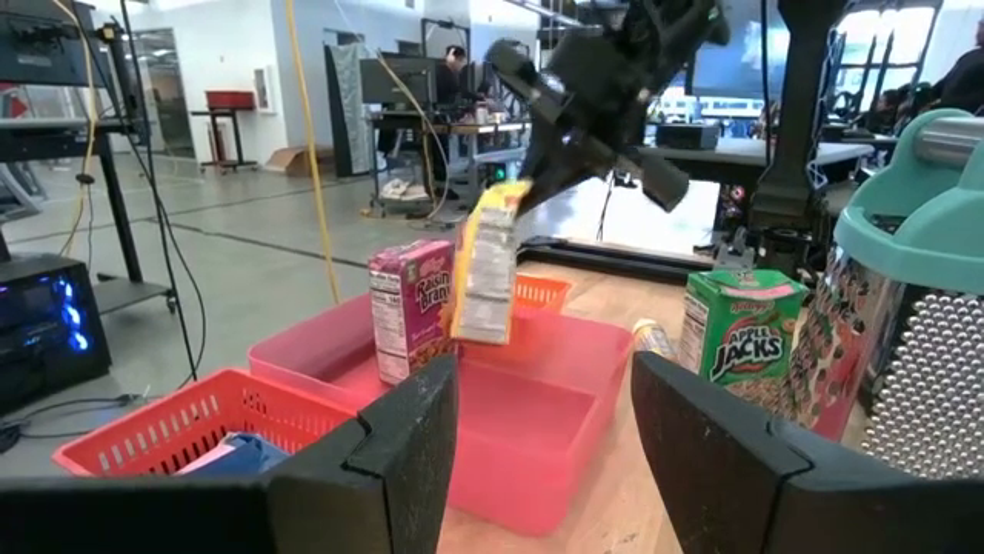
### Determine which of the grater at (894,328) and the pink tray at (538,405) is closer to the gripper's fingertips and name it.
the grater

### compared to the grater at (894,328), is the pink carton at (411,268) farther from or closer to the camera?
farther

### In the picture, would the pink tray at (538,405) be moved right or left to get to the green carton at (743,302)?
right

